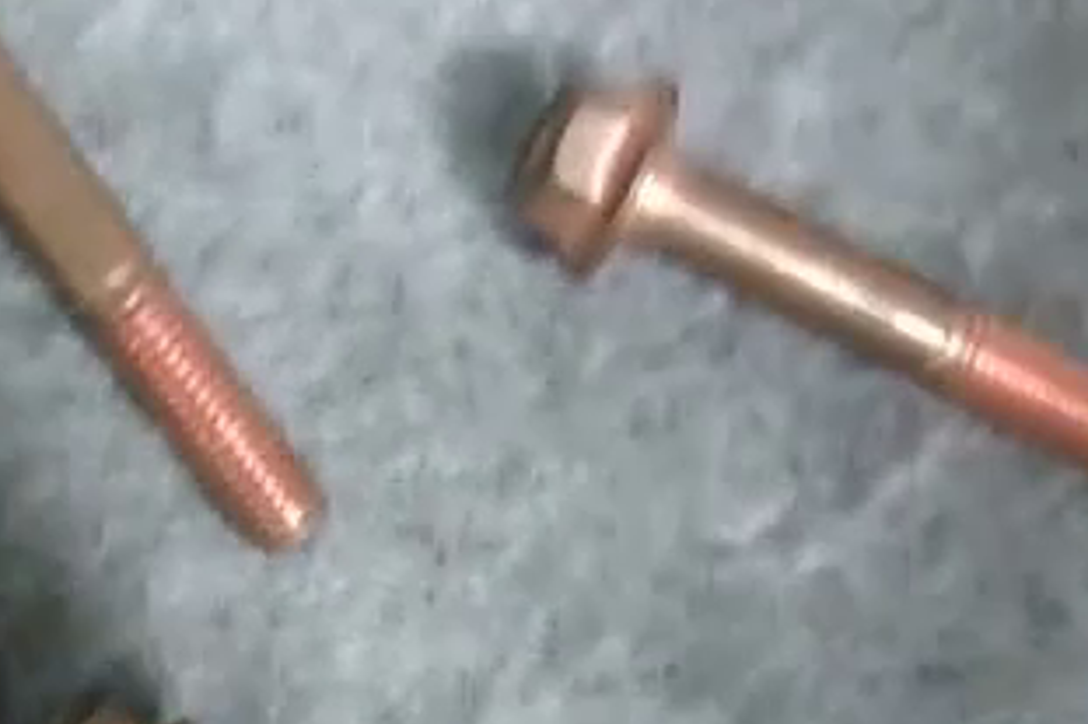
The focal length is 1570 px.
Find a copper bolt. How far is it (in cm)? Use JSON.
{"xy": [603, 183], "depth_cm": 14.8}
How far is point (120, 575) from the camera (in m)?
0.154
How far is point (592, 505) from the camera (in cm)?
16.2
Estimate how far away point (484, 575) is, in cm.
16.0
